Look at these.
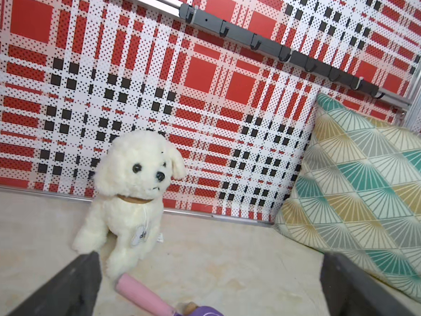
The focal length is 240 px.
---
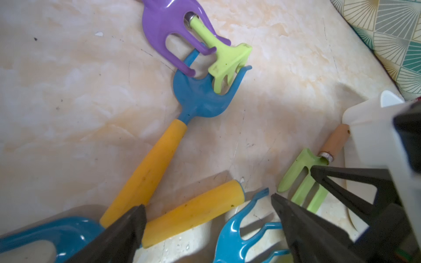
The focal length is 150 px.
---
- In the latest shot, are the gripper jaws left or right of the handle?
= right
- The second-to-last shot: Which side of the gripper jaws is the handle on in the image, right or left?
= left
